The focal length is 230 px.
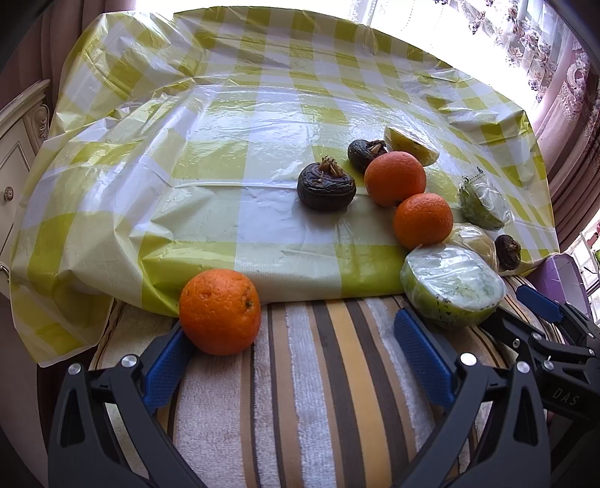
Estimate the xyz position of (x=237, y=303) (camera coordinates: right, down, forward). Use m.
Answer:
(-0.024, 0.022, 0.085)

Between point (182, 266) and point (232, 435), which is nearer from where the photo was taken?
point (232, 435)

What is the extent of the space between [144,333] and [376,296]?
13.3cm

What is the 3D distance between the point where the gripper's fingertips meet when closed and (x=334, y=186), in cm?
7.6

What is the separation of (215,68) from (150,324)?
46.9 cm

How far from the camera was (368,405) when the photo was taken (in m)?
0.076

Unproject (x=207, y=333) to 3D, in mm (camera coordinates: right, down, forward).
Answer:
(-35, 33, 79)

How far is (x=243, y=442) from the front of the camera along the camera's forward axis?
64mm

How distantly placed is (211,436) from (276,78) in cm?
46.8

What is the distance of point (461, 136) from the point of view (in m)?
0.377

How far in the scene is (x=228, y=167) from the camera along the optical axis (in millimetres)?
164

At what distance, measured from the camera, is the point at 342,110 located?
0.275m

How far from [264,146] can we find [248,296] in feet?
0.477

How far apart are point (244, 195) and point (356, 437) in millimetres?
150

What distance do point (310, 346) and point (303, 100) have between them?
1.000 feet

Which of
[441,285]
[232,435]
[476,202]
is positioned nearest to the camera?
[232,435]

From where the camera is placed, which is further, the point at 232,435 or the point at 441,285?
the point at 441,285

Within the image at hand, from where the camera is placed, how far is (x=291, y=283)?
4.74 inches

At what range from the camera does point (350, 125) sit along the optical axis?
0.811ft

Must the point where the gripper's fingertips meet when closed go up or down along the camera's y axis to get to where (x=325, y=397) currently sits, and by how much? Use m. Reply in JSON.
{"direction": "down", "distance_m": 0.027}

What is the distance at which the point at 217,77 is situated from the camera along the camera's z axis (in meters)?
0.296

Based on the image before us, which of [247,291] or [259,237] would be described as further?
[259,237]

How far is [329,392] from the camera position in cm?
8.1

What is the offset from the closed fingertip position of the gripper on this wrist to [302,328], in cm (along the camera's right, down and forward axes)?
(0.2, 0.4, -2.4)

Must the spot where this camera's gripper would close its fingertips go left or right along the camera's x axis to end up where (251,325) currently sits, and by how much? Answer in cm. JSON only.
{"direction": "left", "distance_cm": 1.9}

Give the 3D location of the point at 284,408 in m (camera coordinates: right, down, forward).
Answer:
(-0.006, 0.065, 0.077)

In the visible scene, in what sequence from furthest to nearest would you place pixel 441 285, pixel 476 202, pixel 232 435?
pixel 476 202 > pixel 441 285 > pixel 232 435
